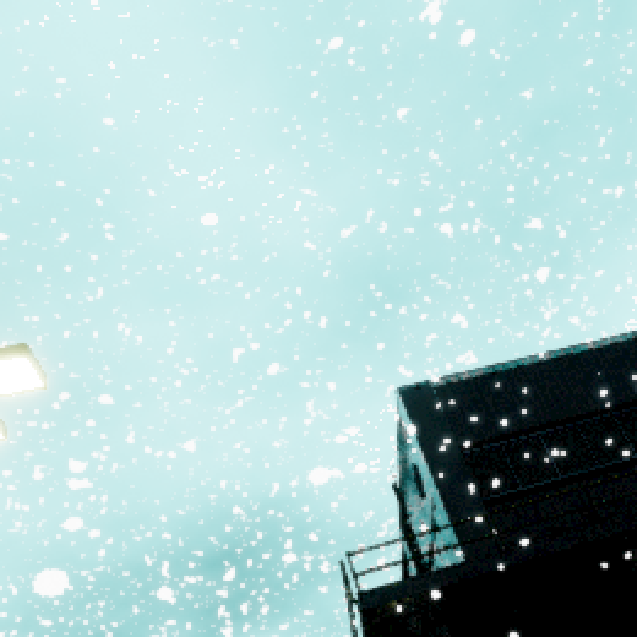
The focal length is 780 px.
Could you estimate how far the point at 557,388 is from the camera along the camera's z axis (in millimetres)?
21819

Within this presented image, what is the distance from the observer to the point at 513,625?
54.8 ft

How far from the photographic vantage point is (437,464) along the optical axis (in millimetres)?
20145

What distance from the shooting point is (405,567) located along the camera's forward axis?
29.8 metres

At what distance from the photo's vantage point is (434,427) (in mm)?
21006

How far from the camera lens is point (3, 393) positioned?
39.3ft

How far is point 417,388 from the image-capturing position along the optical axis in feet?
72.3
